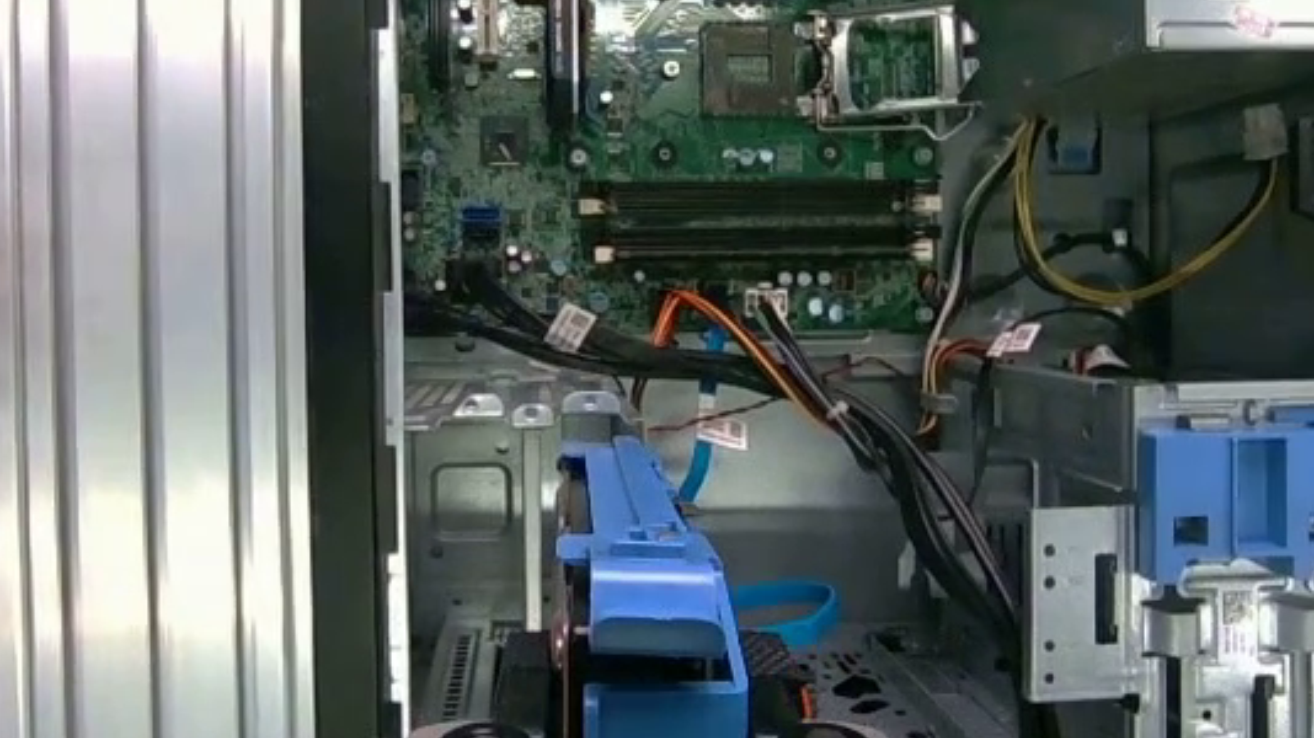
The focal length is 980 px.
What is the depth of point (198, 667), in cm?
45.5
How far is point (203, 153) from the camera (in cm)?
45.2
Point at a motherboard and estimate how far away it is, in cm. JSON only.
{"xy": [724, 141], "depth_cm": 44.5}
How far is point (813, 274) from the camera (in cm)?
44.2
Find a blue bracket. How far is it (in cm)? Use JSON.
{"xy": [665, 731], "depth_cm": 12.4}
